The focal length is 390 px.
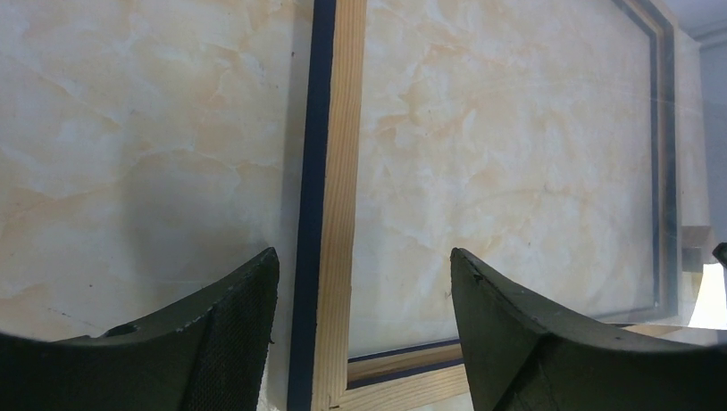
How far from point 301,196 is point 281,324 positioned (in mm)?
53

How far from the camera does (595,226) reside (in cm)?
32.6

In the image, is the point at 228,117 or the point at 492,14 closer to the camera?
the point at 228,117

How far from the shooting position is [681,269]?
45.0 centimetres

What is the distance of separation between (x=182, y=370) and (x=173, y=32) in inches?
4.70

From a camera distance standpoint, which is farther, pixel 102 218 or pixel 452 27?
pixel 452 27

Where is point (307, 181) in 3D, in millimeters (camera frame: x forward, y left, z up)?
(162, 23, 10)

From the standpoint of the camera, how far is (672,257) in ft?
1.435

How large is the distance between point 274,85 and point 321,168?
0.040 metres

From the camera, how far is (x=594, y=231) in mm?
326

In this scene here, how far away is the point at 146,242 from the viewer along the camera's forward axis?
0.424ft

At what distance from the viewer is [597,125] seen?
1.106ft

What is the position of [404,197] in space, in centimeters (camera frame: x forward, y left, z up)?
(19.8, -2.1, 0.4)

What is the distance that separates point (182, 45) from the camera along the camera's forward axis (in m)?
0.139

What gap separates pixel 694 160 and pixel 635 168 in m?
0.211

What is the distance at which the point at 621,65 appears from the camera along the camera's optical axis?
0.376 metres

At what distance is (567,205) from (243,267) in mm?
266

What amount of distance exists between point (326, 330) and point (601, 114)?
326 mm

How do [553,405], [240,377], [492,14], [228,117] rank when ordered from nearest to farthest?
[553,405] < [240,377] < [228,117] < [492,14]

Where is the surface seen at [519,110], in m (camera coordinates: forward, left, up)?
(0.265, -0.107, 0.066)

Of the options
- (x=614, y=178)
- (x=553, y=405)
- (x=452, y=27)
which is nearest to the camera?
(x=553, y=405)

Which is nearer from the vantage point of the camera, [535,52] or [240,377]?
[240,377]

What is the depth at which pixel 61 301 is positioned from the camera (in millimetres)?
115
